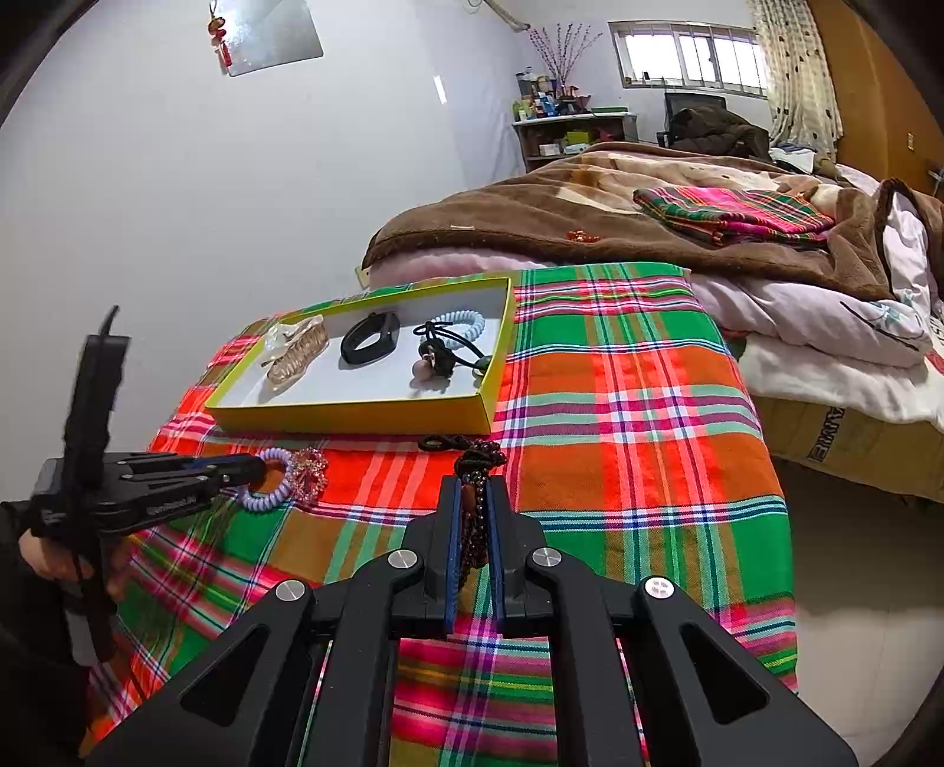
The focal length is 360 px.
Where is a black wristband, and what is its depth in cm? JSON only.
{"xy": [384, 323], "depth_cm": 32.2}
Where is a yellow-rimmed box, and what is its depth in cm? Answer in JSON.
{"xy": [384, 382], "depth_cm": 28.4}
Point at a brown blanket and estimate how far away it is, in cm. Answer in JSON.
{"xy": [532, 214], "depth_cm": 55.3}
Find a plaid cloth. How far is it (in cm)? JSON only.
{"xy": [627, 429], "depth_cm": 19.1}
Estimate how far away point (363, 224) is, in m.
1.21
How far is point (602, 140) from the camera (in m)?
1.69
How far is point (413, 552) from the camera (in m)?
0.08
